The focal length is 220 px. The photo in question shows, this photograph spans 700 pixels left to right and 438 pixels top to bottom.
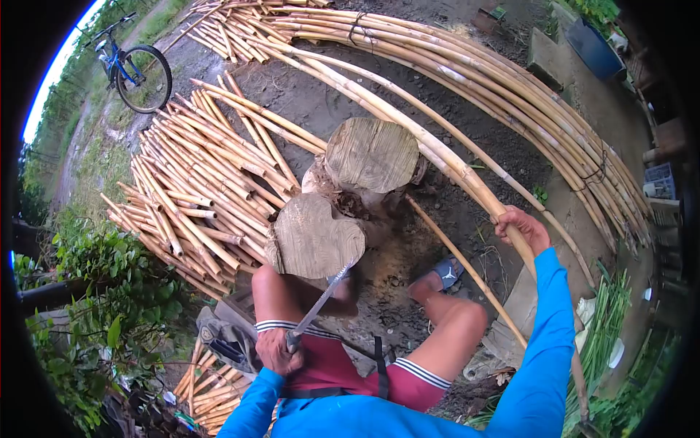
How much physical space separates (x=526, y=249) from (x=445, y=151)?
0.30 metres

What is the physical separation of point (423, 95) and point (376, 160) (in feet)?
2.39

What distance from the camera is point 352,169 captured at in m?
0.51

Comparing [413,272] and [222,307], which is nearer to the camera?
[222,307]

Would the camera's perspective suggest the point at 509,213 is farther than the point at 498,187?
No

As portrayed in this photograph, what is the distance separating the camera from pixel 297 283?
23.07 inches

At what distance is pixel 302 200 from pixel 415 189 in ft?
1.86

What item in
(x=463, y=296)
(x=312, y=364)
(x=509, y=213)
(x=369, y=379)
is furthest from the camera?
(x=463, y=296)

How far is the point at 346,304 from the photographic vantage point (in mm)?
814

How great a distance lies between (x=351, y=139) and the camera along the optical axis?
0.51m

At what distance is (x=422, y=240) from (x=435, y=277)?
6.92 inches

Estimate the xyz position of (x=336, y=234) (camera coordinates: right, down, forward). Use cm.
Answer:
(-4.3, 1.4, 52.4)

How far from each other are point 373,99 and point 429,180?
482 millimetres

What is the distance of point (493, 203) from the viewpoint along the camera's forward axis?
435mm

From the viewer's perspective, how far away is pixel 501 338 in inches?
28.63

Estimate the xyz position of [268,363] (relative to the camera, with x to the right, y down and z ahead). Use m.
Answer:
(-0.188, 0.295, 0.399)

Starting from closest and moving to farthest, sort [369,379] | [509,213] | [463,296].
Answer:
[509,213]
[369,379]
[463,296]

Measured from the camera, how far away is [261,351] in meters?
0.41

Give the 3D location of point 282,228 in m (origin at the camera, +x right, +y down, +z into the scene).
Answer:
(-0.175, -0.001, 0.522)

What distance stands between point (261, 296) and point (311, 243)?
0.18 m

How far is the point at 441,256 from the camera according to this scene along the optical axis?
92.4 cm

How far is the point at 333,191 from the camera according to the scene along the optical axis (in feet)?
1.95

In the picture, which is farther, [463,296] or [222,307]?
[463,296]
